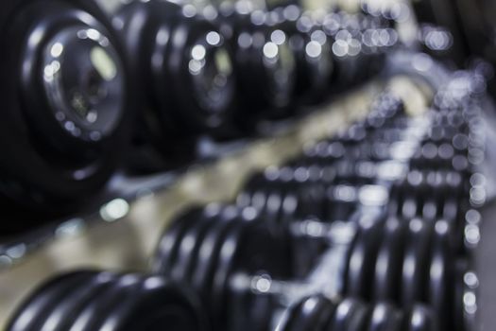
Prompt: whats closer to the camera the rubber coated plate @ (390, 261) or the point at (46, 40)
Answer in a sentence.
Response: Comparing the rubber coated plate @ (390, 261) with the point at (46, 40), the nearer to the camera is the point at (46, 40).

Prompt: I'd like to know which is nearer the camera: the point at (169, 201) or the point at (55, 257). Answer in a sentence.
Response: Out of the point at (169, 201) and the point at (55, 257), closest to the camera is the point at (55, 257).

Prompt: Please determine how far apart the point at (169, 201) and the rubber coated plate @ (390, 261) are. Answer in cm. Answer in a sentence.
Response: The segment joining the point at (169, 201) and the rubber coated plate @ (390, 261) has a length of 65 centimetres.

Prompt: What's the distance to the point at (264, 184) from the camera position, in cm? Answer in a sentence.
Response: Relative to the camera, the point at (264, 184) sits at a depth of 193 centimetres.

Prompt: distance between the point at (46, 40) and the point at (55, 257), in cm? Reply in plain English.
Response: Straight-line distance, the point at (46, 40) to the point at (55, 257): 50 centimetres.

